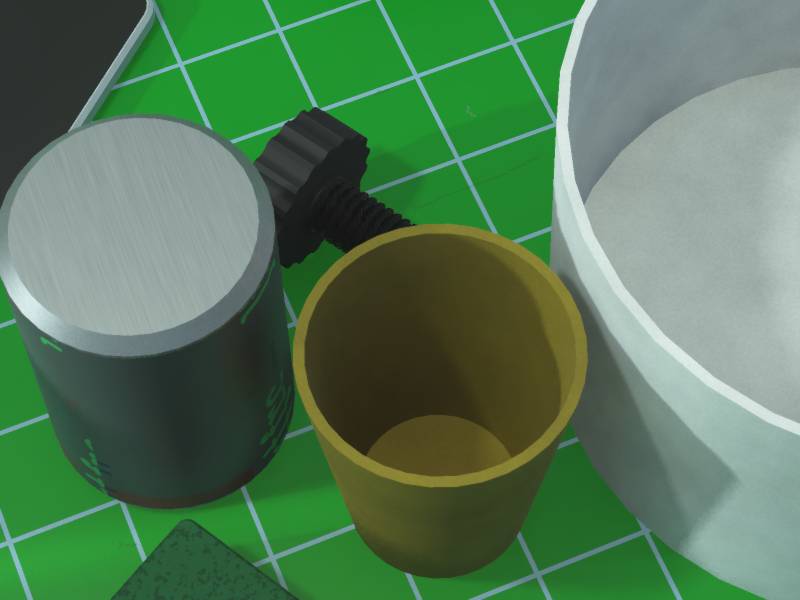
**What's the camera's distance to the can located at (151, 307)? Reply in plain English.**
It's roughly 57.9 centimetres from the lens.

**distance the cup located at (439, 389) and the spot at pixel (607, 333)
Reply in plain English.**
roughly 8.6 centimetres

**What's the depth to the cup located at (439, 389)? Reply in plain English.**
Depth: 66.9 centimetres.

